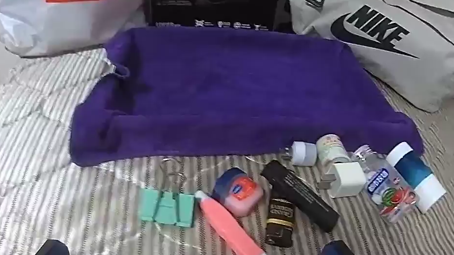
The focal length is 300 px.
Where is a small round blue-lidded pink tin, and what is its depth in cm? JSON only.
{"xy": [239, 193], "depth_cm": 23.8}
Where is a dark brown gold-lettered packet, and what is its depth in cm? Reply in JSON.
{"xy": [281, 218], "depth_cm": 23.2}
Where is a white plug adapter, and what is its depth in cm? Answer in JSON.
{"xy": [345, 179], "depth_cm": 24.2}
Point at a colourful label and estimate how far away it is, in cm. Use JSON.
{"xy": [388, 191], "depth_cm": 23.2}
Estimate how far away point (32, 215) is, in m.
0.232
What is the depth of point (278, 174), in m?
0.244
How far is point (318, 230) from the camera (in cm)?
23.4
